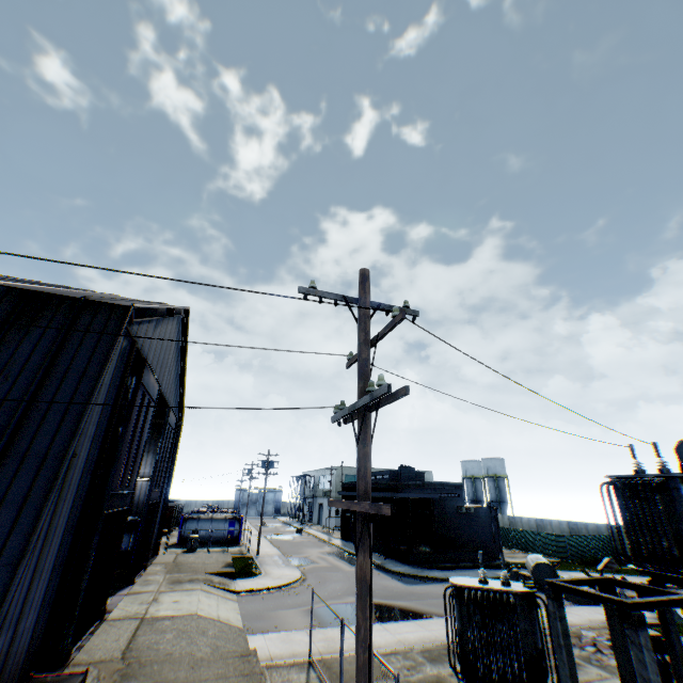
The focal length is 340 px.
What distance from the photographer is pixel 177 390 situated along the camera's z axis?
27344mm

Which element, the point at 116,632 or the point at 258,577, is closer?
the point at 116,632

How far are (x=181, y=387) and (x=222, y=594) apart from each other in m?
15.4

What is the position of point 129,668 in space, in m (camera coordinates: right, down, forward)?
(-6.75, 10.42, 10.88)

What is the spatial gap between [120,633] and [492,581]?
14.6 meters

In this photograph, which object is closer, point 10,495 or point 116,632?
point 10,495

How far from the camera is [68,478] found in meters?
9.62

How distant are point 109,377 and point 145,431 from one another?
7.30m

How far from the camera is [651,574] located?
10.9 metres

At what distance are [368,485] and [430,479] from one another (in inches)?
2627

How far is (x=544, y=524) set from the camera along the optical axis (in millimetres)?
45250

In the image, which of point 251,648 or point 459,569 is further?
point 459,569

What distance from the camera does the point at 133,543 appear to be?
25766 millimetres

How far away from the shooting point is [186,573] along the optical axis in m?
23.2

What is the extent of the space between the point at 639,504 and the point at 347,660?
38.9 ft

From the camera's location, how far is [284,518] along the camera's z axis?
79.6 meters

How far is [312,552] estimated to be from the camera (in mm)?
37062

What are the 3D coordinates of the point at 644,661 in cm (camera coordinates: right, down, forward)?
(667, 705, 753)

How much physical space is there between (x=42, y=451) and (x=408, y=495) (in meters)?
31.1

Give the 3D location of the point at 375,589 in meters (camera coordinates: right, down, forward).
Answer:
(2.30, 16.97, 23.36)

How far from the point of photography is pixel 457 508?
1390 inches

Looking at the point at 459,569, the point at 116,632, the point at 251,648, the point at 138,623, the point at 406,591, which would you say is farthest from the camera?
the point at 459,569

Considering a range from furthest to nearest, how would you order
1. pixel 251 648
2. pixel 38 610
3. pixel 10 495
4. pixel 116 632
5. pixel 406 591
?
pixel 406 591 → pixel 116 632 → pixel 251 648 → pixel 38 610 → pixel 10 495
